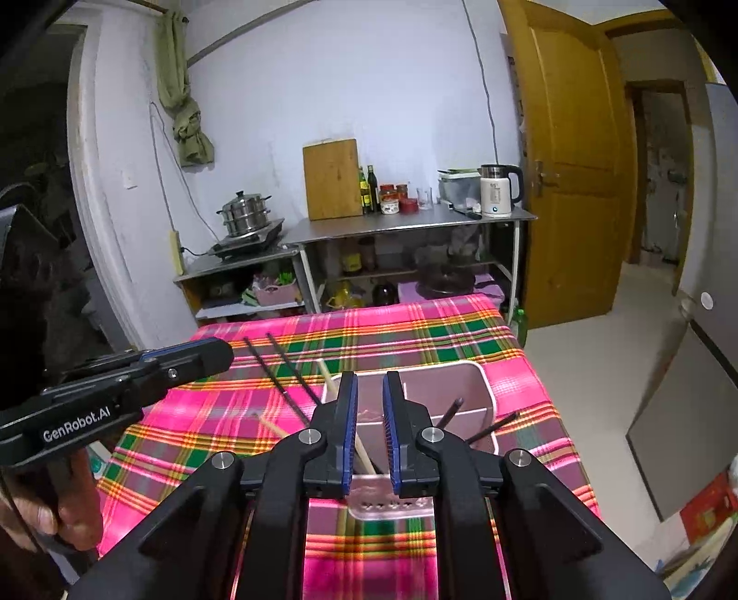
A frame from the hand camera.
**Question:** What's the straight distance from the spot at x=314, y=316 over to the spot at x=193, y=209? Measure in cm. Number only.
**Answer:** 133.0

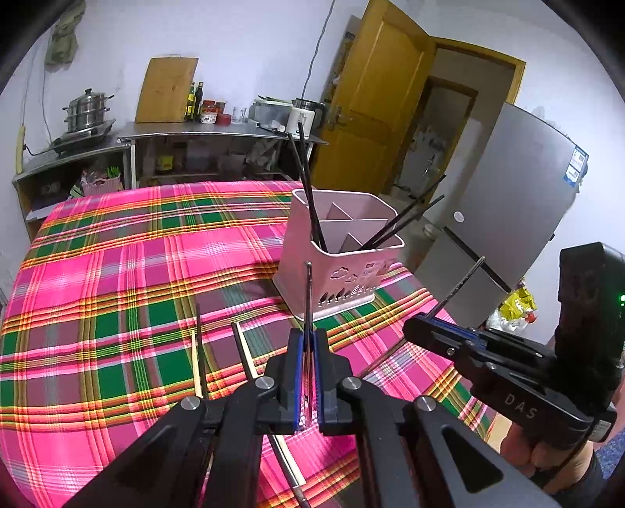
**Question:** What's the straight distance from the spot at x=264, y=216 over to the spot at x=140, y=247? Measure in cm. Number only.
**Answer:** 25.6

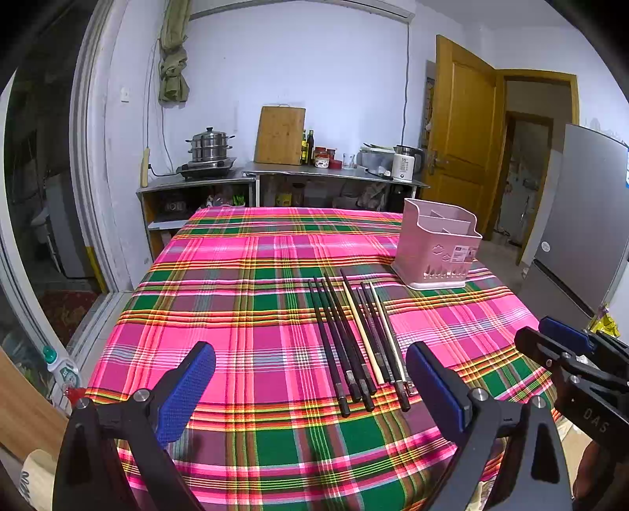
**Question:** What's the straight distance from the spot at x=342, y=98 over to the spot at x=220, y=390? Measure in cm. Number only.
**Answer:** 189.8

